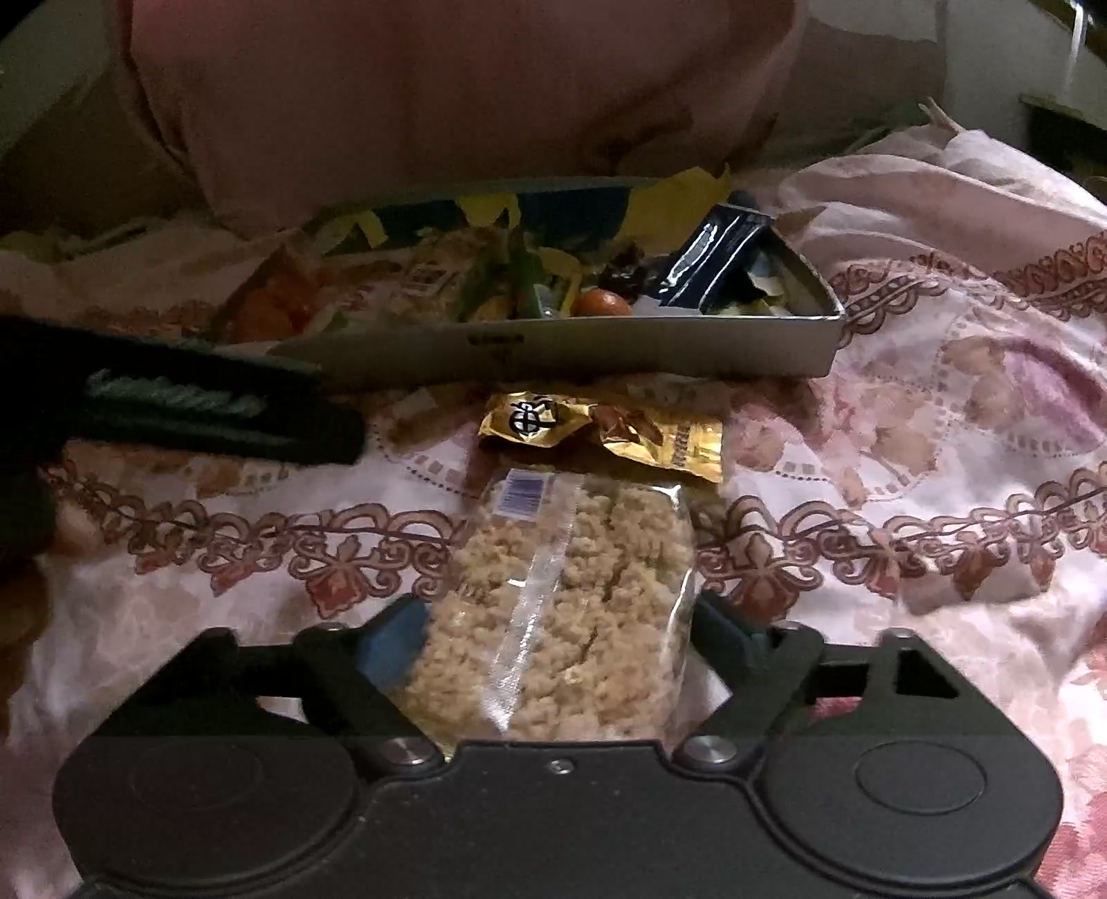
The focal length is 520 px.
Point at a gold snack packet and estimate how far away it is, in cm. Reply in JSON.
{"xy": [663, 438], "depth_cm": 19.9}
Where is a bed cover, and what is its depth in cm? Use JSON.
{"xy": [928, 488], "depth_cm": 18.6}
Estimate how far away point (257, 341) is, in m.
0.222
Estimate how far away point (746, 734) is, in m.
0.059
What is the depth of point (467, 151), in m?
0.521
